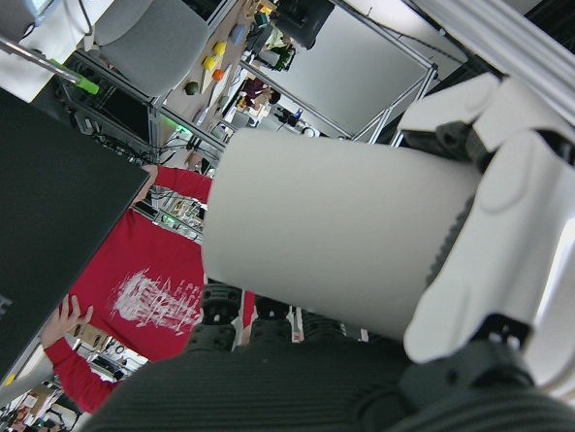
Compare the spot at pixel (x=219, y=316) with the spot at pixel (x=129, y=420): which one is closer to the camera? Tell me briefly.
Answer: The spot at pixel (x=129, y=420).
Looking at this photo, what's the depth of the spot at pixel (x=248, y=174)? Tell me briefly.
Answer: 127 mm or so.
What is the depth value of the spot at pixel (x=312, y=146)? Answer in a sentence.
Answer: I'd say 129 mm.
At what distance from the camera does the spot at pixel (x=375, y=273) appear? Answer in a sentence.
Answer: The camera is 116 mm from the spot at pixel (x=375, y=273).
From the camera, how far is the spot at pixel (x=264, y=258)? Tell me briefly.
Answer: Roughly 125 mm from the viewpoint.
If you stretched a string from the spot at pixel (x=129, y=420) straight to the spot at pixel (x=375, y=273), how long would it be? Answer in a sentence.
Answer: They're about 66 mm apart.
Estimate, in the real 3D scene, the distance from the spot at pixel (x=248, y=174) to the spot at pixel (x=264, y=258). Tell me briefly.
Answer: Roughly 24 mm.
